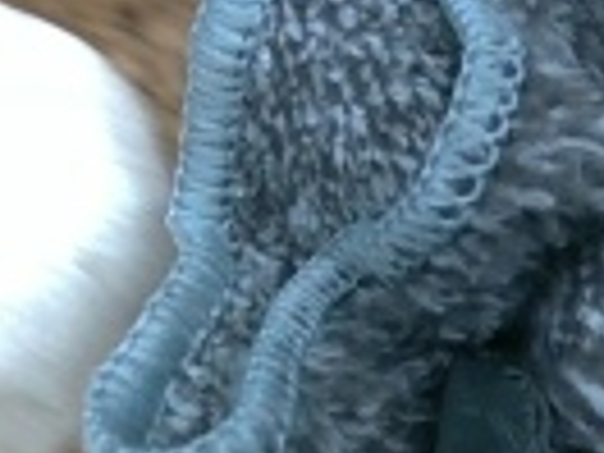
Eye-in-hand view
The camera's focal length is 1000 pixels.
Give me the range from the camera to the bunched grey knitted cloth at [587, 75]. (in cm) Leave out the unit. 10.3
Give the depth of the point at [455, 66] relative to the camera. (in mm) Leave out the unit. 100
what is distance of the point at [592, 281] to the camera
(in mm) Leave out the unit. 92
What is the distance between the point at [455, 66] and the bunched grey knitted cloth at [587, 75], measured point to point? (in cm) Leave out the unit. 1.5
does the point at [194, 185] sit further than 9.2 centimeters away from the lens Yes.
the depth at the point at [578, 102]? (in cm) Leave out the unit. 9.6
